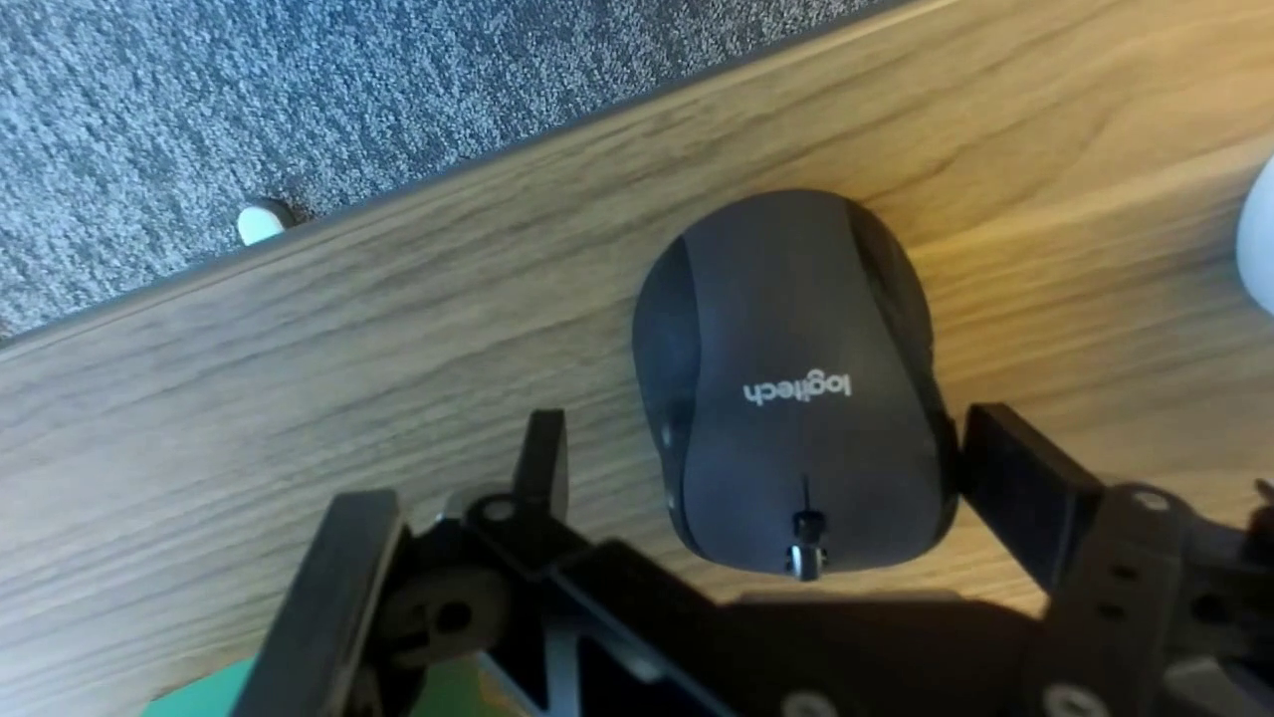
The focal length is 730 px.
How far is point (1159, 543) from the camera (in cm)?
10.2
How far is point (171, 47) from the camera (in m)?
0.873
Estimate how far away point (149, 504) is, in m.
0.211
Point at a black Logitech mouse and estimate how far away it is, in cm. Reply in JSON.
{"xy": [802, 426], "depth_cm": 14.6}
